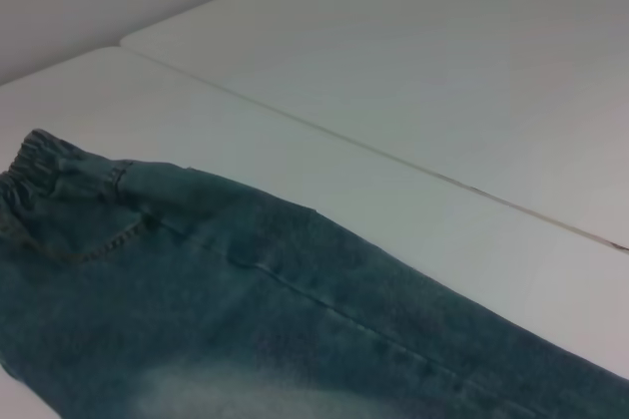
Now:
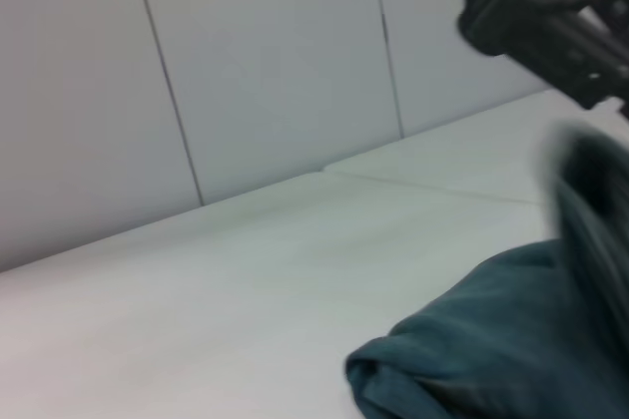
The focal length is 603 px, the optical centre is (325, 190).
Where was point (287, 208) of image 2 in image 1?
[66, 111]
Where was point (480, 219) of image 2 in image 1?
[272, 154]
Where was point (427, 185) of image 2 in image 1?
[231, 84]
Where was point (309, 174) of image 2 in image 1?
[103, 49]
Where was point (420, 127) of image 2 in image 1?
out of view
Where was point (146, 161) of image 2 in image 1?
out of view
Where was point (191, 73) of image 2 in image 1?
out of view
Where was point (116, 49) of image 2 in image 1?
out of view
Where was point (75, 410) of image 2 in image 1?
out of view
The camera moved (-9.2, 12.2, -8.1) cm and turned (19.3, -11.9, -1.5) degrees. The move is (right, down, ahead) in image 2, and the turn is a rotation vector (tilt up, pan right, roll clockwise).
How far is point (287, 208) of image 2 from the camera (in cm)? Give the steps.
Match in image 1: (66, 111)
Lens distortion: small
With the camera's turn undone = (66, 111) rotated by (-19.3, 11.9, 1.5) degrees = (202, 311)
Shift in y = 311 - 208 = 103 px
Pixels from centre = 311 - 190 = 121 px
Depth = (focal length * move down - pixels from centre * move ahead) / shift = (603 * 12.2 - 121 * (-8.1)) / 103 = (7356.6 - (-980.1)) / 103 = 8336.7 / 103 = 80.9 cm
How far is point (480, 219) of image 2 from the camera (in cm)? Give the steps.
Match in image 1: (272, 154)
Lens distortion: small
With the camera's turn undone = (272, 154) rotated by (-19.3, 11.9, 1.5) degrees = (398, 363)
Shift in y = 363 - 219 = 144 px
Pixels from centre = 363 - 190 = 173 px
Depth = (focal length * move down - pixels from centre * move ahead) / shift = (603 * 12.2 - 173 * (-8.1)) / 144 = (7356.6 - (-1401.3)) / 144 = 8757.9 / 144 = 60.8 cm
